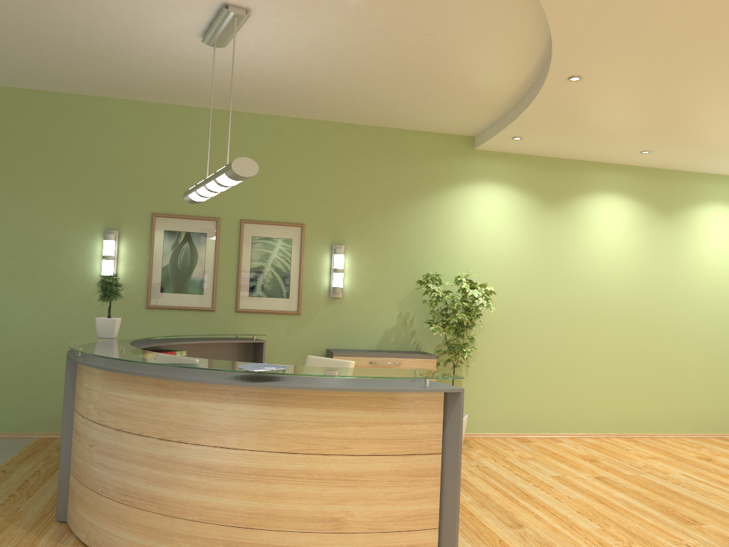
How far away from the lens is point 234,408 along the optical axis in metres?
3.23

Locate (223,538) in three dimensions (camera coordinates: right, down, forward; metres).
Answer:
(-0.72, 1.34, 3.21)

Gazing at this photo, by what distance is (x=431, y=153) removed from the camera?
7.29 metres

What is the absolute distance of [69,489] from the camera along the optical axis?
13.2 ft

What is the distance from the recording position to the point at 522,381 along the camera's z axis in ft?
24.4

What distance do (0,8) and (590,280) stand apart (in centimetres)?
653

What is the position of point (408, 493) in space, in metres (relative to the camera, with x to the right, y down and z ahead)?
(0.23, 1.14, 3.26)

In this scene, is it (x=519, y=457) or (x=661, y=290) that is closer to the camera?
(x=519, y=457)

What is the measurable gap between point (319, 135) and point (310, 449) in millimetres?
4533

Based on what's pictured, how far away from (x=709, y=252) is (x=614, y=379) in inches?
82.6

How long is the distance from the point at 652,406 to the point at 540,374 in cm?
156

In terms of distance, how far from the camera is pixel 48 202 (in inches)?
252

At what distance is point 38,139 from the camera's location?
6.40 m

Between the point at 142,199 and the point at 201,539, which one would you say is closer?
the point at 201,539

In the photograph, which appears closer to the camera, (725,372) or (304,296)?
(304,296)

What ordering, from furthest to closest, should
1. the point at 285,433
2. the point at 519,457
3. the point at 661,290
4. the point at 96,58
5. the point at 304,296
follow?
the point at 661,290, the point at 304,296, the point at 519,457, the point at 96,58, the point at 285,433

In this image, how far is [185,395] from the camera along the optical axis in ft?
10.9

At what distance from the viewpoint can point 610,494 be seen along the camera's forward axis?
526 cm

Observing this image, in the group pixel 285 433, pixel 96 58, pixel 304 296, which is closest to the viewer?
pixel 285 433

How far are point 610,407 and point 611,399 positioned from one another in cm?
10

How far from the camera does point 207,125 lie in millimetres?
6762

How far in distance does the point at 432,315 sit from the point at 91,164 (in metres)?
3.93

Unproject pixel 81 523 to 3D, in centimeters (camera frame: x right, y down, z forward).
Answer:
(-168, 148, 375)
